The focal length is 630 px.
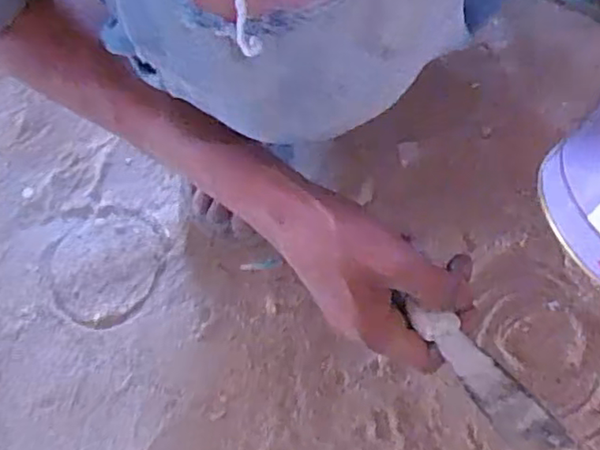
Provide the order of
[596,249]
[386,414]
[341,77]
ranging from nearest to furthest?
1. [341,77]
2. [596,249]
3. [386,414]

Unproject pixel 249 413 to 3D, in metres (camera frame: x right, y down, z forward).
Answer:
(-0.042, 0.162, 0.548)

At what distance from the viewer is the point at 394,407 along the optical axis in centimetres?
53.4

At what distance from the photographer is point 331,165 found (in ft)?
1.92

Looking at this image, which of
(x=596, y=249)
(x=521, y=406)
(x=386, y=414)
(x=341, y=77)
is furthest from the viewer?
(x=386, y=414)

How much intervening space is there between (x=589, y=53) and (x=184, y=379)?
486mm

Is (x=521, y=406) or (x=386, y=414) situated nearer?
(x=521, y=406)

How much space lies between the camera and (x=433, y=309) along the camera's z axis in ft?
1.25

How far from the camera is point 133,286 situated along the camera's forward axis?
59.2 centimetres

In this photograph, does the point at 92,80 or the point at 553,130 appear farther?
the point at 553,130

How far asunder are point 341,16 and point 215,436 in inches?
17.54

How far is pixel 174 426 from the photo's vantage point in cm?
54.9

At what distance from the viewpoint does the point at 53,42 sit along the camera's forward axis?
1.167 ft

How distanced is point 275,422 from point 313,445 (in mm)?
38

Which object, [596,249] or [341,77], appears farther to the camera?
[596,249]

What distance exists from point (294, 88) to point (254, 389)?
0.40 m

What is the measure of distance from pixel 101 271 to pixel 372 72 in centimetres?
45.5

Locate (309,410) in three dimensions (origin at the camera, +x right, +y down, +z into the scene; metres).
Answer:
(0.009, 0.159, 0.542)

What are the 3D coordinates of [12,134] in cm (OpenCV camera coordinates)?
(-28.0, -8.9, 64.4)

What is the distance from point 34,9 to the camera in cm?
34.7

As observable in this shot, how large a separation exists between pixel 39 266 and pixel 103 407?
14.7 cm

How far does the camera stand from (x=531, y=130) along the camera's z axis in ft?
1.92

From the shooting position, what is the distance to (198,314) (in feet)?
1.90
